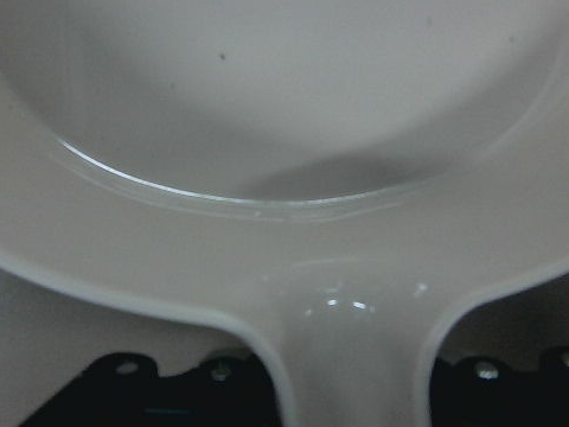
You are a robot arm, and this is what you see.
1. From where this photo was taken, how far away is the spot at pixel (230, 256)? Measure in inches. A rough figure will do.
6 in
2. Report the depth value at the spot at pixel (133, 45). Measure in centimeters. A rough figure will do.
15 cm
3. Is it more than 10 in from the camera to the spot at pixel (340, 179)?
no
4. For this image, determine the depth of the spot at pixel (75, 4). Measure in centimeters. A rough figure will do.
15 cm
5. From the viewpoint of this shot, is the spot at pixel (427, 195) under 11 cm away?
no
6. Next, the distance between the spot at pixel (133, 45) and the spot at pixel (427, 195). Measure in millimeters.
93 mm
